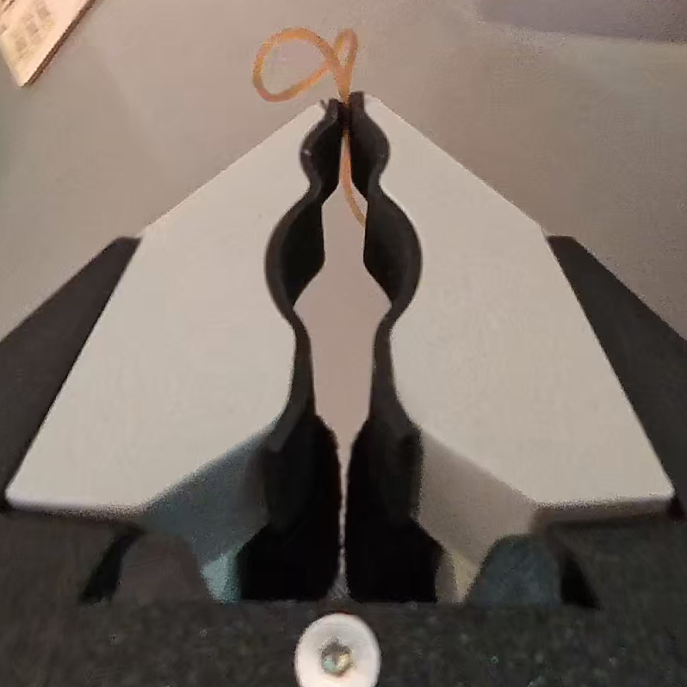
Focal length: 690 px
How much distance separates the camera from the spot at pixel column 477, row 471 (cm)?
7.2 cm
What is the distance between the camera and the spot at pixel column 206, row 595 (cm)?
6.4 cm
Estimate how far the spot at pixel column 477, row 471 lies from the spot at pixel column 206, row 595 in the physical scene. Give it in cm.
2.7 cm
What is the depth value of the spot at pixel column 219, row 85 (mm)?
261 mm
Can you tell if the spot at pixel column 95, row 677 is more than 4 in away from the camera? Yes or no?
no
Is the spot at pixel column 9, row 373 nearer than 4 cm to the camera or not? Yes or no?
no
